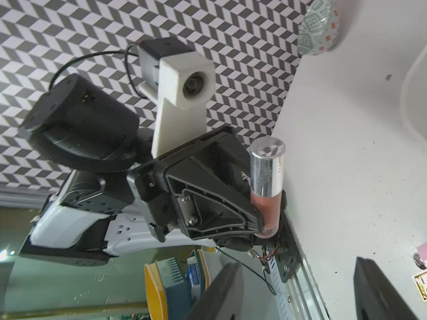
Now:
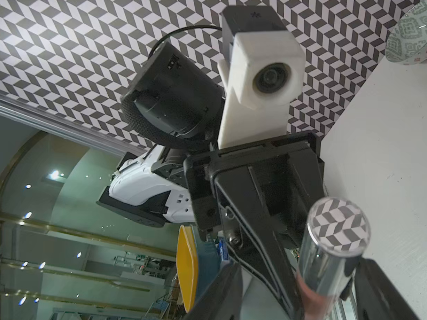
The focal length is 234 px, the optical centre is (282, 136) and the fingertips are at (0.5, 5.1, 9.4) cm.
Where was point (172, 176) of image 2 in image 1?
[82, 203]
